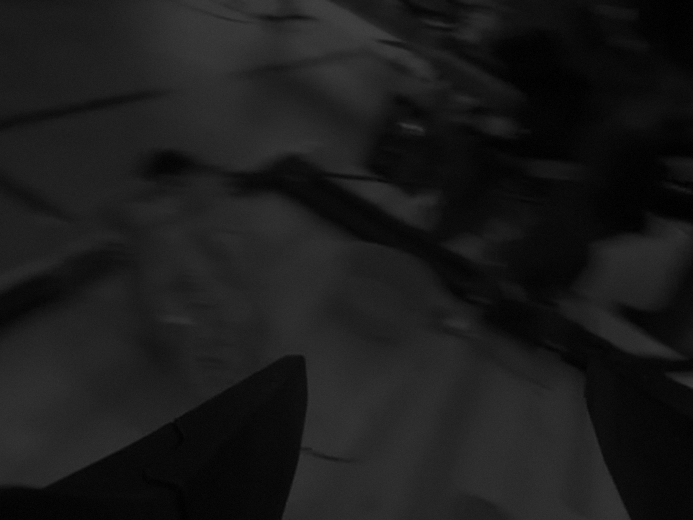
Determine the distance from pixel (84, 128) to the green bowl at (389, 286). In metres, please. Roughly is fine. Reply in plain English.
Measured point to point, pixel (84, 128) and the green bowl at (389, 286) are 2.1 m apart.

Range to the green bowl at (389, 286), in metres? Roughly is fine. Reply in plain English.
The camera is separated from the green bowl at (389, 286) by 0.6 m.

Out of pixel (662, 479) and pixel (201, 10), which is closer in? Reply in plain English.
Of pixel (662, 479) and pixel (201, 10), the lower depth value goes to pixel (662, 479).

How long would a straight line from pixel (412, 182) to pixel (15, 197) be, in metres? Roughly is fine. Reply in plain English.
The distance from pixel (412, 182) to pixel (15, 197) is 1.4 m.

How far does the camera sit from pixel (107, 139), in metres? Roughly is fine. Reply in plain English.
Pixel (107, 139) is at a depth of 2.3 m.

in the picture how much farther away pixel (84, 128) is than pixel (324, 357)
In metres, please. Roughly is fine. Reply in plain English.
Compared with pixel (324, 357), pixel (84, 128) is farther from the lens by 1.8 m.

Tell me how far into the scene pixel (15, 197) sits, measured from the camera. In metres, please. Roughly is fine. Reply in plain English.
Looking through the camera, pixel (15, 197) is about 1.9 m away.

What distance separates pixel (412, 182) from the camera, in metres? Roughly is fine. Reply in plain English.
From the look of it, pixel (412, 182) is 2.1 m from the camera.

